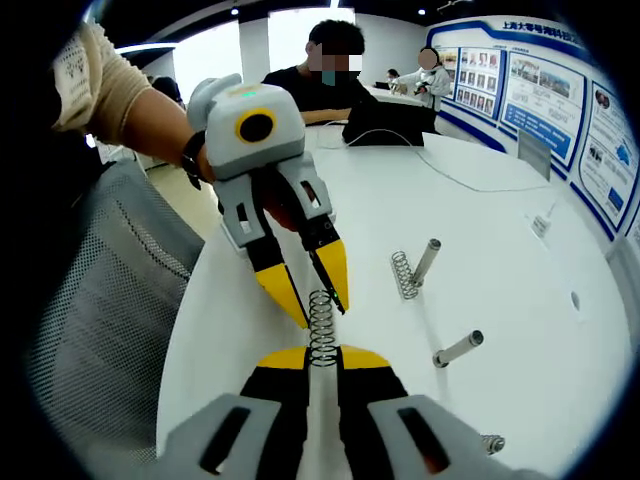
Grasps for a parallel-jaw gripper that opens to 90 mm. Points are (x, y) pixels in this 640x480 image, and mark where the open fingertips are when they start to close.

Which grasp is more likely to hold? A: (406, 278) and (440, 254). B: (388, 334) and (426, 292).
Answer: A

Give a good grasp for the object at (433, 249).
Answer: [[412, 271], [435, 259]]

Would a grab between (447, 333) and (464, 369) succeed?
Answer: Yes

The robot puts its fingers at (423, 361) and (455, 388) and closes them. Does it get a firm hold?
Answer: No

